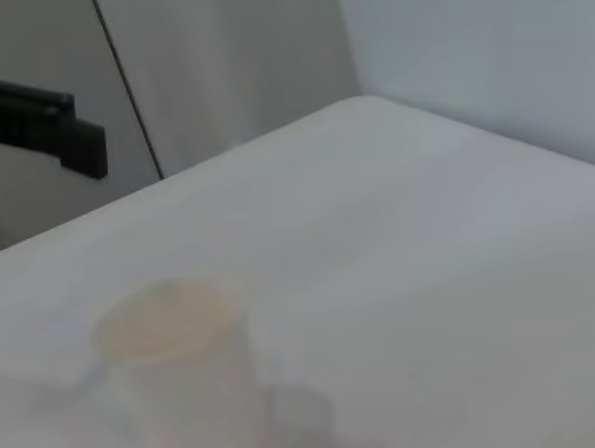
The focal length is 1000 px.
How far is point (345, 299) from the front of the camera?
598 mm

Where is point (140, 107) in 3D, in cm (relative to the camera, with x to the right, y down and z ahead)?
(-32.6, -24.1, 211.0)

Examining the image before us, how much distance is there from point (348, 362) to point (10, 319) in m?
0.27

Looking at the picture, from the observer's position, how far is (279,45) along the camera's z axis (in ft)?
4.46

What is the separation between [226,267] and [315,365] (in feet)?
0.49

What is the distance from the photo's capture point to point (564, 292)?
1.795 feet

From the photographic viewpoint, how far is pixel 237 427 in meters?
0.46

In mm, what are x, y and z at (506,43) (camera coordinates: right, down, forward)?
(145, -124, 708)

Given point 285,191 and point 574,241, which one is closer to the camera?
point 574,241

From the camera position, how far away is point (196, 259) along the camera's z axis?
2.282ft

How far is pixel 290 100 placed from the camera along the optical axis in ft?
4.61

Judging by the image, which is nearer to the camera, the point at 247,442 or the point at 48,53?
the point at 247,442

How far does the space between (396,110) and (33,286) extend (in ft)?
1.10

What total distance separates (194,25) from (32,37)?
0.57 metres

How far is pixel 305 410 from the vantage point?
0.51 meters

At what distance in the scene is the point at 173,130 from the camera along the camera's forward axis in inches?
77.44

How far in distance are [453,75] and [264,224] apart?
19.3 cm

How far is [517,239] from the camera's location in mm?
611

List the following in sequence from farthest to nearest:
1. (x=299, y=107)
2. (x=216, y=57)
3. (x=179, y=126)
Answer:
(x=179, y=126) > (x=216, y=57) > (x=299, y=107)

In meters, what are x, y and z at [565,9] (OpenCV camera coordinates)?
(0.168, -0.134, 0.642)

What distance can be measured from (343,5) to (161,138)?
1226mm

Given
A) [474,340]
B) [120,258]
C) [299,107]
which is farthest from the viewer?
[299,107]

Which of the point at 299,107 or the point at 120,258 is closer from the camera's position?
the point at 120,258
